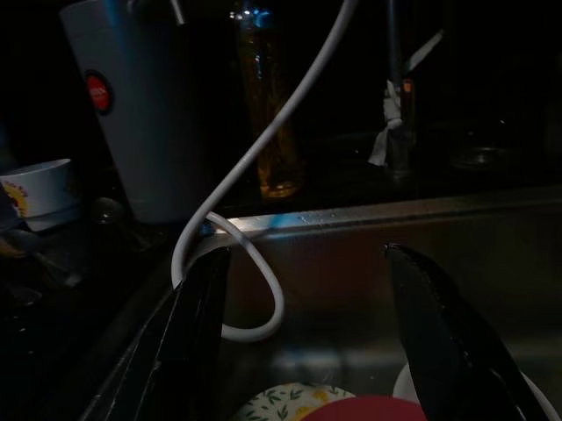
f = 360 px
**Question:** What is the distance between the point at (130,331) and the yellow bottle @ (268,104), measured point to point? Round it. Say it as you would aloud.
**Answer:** twenty-eight centimetres

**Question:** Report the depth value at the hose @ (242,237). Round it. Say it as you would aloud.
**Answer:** forty-two centimetres

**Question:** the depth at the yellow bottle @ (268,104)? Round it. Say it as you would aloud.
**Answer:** forty-two centimetres

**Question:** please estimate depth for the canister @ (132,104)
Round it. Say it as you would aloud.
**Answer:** thirty-eight centimetres

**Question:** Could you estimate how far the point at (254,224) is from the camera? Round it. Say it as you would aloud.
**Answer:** forty-four centimetres

